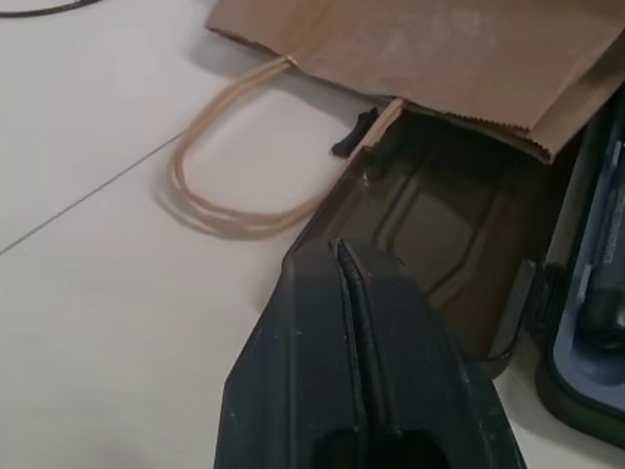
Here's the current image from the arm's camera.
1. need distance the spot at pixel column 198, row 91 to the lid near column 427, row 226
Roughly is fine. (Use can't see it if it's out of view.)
about 6 in
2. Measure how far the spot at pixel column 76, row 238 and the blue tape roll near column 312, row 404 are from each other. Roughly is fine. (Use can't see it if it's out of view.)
can't see it
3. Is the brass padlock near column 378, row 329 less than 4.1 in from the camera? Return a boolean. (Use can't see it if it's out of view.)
can't see it
